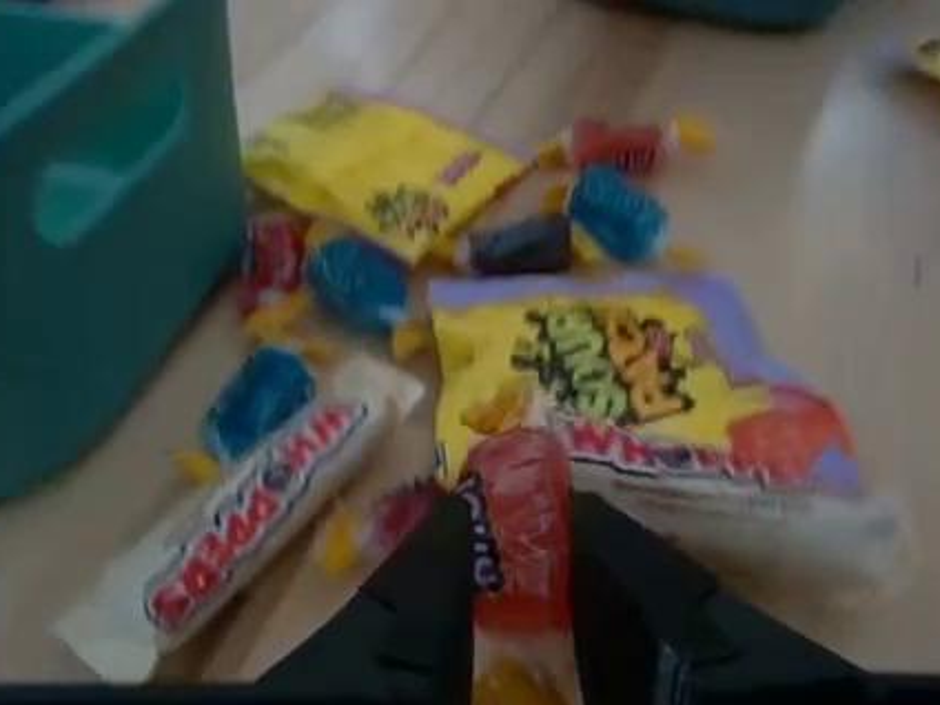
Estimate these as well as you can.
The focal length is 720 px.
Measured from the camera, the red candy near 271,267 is 18.9 cm away.
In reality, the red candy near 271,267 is 1.7 cm wide.
